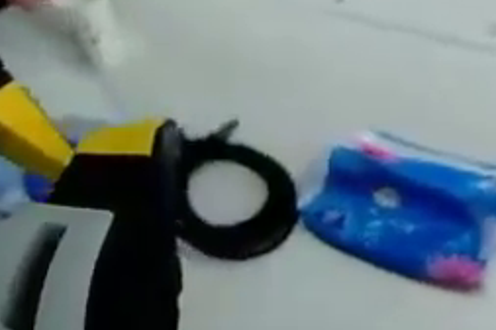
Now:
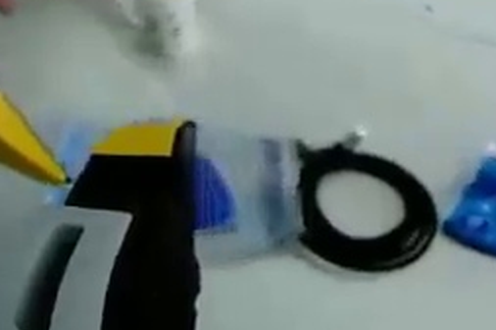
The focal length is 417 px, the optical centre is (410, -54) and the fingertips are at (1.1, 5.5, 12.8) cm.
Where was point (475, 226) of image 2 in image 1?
[331, 221]
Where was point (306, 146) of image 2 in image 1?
[186, 136]
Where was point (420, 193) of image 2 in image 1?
[286, 184]
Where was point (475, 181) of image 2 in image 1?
[329, 173]
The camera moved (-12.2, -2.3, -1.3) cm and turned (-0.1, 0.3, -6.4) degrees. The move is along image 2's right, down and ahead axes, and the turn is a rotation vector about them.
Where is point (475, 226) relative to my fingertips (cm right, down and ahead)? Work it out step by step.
In image 1: (331, 221)
Lens distortion: too large to triangulate
Estimated depth ≈ 24.9 cm
Right of the camera ≈ 4.7 cm
Down from the camera ≈ 20.3 cm
Offset = (right, down, depth) − fingertips = (4.7, 20.3, 24.9) − (1.1, 5.5, 12.8) = (3.6, 14.8, 12.1) cm
Between the fingers? no
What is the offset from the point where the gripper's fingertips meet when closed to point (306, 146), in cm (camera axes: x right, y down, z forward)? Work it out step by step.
In image 1: (186, 136)
Lens distortion: too large to triangulate
Estimated depth ≈ 30.5 cm
Right of the camera ≈ -8.5 cm
Down from the camera ≈ 16.3 cm
Offset = (right, down, depth) − fingertips = (-8.5, 16.3, 30.5) − (1.1, 5.5, 12.8) = (-9.6, 10.8, 17.7) cm
Between the fingers? no
